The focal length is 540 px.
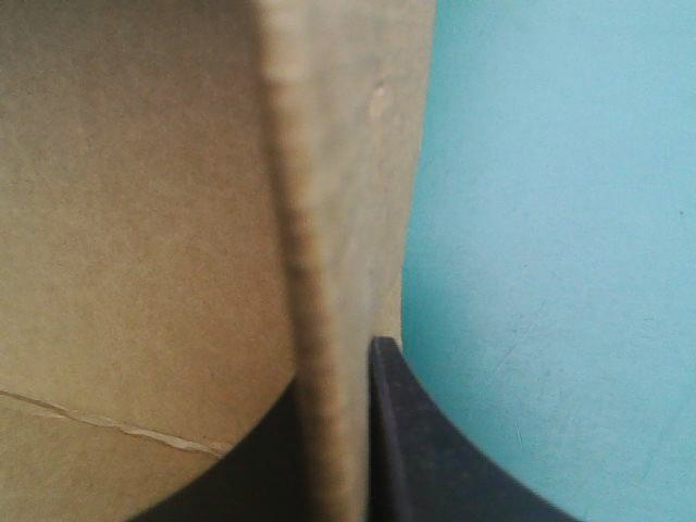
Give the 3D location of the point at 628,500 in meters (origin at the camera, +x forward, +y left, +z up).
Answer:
(0.277, -0.144, -0.136)

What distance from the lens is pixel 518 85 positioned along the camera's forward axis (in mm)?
357

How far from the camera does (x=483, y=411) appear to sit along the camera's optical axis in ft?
0.995

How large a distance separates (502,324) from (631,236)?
9.0 centimetres

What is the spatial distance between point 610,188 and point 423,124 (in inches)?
4.82

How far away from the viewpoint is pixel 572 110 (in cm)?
34.5

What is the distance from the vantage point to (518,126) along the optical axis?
0.349 metres

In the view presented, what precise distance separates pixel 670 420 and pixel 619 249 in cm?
9.5

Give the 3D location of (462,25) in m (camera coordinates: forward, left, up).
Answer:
(0.378, -0.081, 0.147)

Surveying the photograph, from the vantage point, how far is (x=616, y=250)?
315 millimetres

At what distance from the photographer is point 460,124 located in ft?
1.174

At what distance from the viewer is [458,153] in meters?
0.352

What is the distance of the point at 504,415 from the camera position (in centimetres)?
30.0

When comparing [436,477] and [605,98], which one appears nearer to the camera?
[436,477]

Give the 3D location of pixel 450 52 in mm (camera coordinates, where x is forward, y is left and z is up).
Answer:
(374, -72, 127)

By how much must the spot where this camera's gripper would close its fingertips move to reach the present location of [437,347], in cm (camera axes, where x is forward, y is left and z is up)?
(19.6, -5.2, -3.4)

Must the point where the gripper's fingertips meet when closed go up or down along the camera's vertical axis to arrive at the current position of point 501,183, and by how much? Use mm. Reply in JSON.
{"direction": "up", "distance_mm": 65}

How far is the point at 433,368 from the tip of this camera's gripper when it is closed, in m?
0.204

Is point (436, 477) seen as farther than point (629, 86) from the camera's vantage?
No

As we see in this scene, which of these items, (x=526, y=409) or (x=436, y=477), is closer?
(x=436, y=477)

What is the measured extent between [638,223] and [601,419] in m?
0.114

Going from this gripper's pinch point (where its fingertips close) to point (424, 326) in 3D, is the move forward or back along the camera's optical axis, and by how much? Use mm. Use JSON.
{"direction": "forward", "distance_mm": 201}

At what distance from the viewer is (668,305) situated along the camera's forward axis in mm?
300

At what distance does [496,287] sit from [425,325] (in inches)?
1.89
